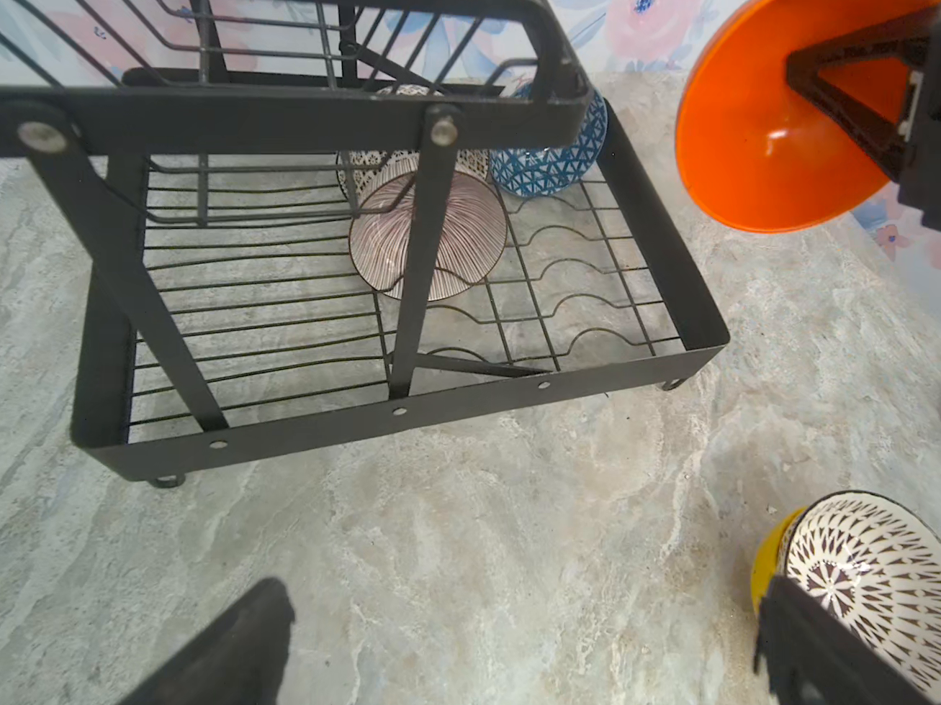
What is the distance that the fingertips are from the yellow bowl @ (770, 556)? 29 centimeters
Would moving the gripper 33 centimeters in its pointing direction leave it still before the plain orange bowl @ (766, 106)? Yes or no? no
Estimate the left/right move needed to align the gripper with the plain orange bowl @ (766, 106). 13 centimeters to the right
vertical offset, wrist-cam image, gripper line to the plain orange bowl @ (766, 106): 7 centimeters up
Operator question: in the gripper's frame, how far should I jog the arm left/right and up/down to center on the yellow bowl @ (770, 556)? 16 centimeters to the right; 18 centimeters down
